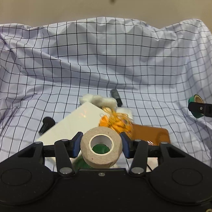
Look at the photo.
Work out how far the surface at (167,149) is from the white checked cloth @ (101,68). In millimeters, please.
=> 375mm
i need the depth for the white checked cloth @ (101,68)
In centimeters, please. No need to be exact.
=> 41cm
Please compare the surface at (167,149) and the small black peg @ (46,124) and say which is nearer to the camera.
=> the surface at (167,149)
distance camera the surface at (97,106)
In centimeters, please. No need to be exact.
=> 34cm
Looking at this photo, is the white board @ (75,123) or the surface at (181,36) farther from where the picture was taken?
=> the surface at (181,36)
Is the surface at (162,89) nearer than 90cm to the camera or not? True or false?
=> true
